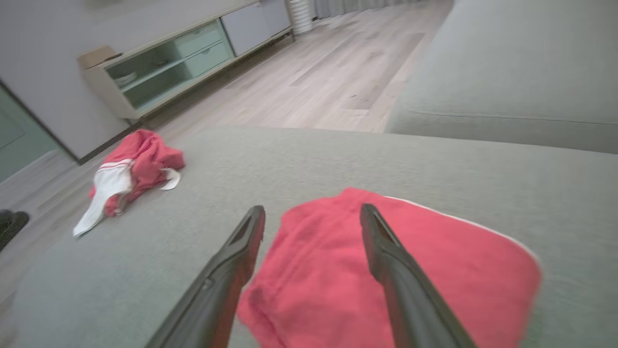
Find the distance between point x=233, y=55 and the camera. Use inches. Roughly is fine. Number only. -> 83
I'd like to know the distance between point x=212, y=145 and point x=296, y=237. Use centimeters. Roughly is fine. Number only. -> 39
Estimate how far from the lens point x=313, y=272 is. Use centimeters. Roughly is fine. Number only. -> 14
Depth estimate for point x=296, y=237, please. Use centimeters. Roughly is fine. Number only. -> 15
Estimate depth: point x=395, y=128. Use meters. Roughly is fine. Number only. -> 0.49
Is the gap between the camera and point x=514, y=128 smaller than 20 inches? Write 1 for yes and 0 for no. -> 1
